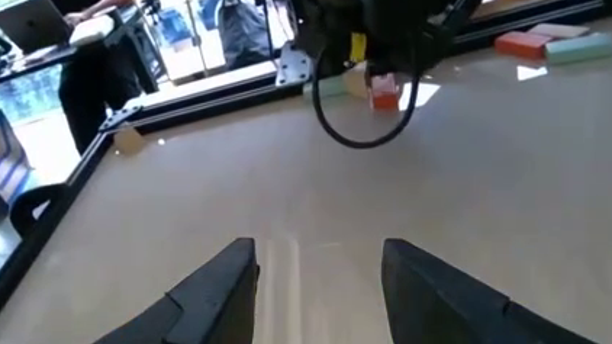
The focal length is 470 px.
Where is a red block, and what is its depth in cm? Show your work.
Location: (522, 45)
Edges: (496, 40), (544, 48)
Size in the image = sqrt((544 - 496)^2 + (48 - 40)^2) = 49 px
Physical size: about 5.9 cm
Depth = focal length * physical size / size in the image = 470 * 5.9 / 49 = 56.6 cm
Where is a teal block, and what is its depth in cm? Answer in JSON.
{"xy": [593, 47], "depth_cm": 51.3}
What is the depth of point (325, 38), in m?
0.46
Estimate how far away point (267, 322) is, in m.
0.36
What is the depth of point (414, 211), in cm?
41.0
